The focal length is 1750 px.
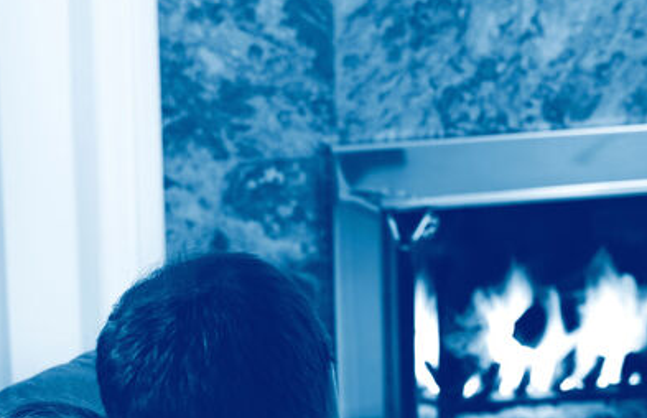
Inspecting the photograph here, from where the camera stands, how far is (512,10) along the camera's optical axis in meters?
3.43

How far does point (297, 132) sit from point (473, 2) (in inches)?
16.7

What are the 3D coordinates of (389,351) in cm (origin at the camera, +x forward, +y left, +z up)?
(339, -13, -28)

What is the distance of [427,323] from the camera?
352 centimetres

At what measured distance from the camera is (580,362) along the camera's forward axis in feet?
11.9

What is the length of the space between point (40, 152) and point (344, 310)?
65cm

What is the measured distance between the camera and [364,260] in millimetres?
3438

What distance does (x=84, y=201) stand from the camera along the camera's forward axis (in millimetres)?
3374

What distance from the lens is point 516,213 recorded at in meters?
3.55

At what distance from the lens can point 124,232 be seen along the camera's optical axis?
11.1 feet

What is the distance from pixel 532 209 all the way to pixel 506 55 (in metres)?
0.33

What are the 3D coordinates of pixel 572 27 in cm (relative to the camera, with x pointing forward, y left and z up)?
(345, -49, 36)

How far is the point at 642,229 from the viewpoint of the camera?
3596 millimetres

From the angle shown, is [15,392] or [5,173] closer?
[15,392]

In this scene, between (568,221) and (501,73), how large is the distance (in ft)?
1.14

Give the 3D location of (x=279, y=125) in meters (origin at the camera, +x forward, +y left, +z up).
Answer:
(3.43, 0.08, 0.16)

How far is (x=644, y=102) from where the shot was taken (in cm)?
349

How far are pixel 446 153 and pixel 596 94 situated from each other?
1.07 ft

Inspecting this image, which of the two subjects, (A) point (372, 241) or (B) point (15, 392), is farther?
(A) point (372, 241)

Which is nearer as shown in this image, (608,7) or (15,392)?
(15,392)

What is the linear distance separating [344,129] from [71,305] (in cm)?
62
